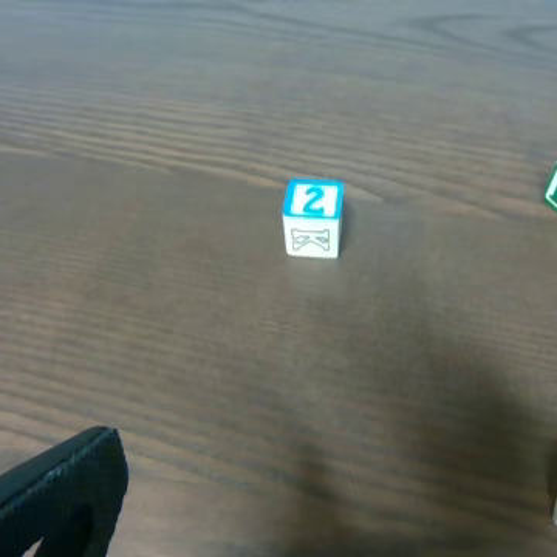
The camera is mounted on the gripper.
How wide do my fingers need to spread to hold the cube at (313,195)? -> 29 millimetres
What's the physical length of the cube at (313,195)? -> 41 millimetres
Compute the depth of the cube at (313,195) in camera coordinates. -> 264 millimetres
